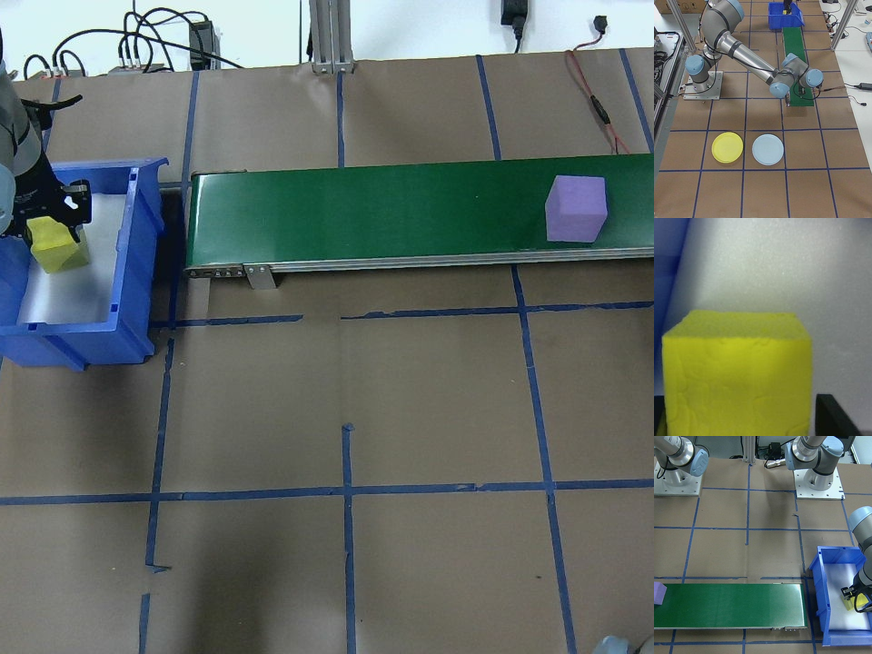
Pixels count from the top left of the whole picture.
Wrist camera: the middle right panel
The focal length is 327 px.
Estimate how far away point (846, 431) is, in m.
0.116
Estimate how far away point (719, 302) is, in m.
0.184
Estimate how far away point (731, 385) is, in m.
0.130
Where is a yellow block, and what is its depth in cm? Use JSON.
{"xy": [736, 391], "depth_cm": 13.0}
